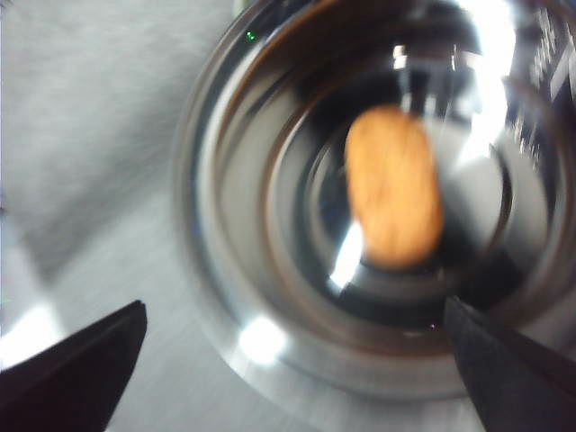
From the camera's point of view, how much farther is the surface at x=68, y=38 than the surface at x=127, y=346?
0.398 m
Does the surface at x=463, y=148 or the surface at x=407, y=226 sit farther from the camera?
the surface at x=463, y=148
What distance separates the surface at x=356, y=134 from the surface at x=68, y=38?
0.433 m
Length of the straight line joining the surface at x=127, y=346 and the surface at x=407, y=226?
0.160 m
